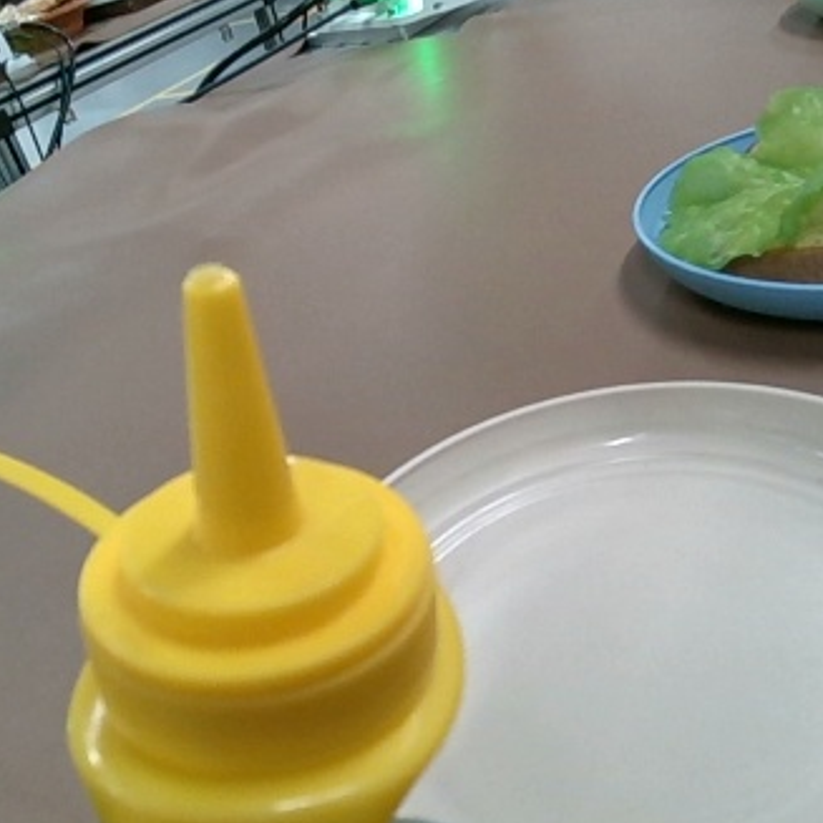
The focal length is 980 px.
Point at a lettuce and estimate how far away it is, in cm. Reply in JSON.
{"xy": [738, 205], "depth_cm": 42.0}
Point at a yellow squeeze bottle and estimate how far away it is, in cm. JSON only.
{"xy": [268, 690], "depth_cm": 9.4}
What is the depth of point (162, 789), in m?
0.10
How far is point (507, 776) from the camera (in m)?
0.24
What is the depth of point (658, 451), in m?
0.33
